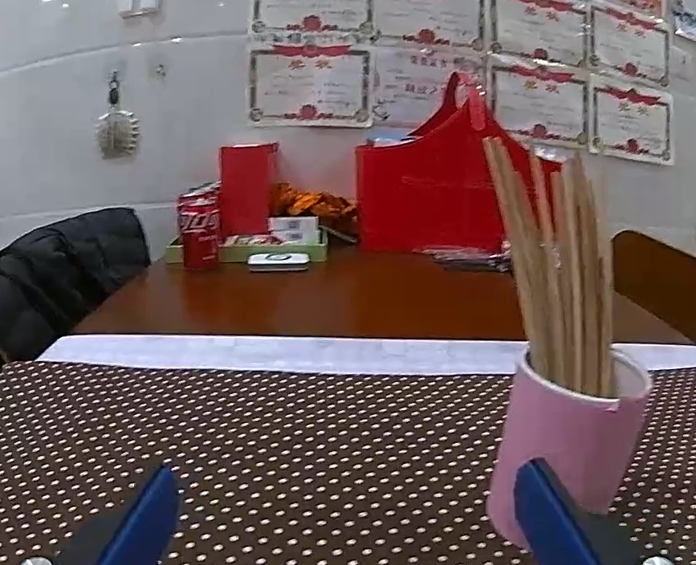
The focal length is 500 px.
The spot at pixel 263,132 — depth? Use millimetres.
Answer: 1073 mm
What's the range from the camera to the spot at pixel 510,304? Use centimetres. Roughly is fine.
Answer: 69 cm
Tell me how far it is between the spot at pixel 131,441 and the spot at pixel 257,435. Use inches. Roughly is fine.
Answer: 4 in
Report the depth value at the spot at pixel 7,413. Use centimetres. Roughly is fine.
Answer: 35 cm
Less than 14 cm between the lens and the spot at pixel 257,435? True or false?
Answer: false
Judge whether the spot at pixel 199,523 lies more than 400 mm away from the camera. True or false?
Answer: false
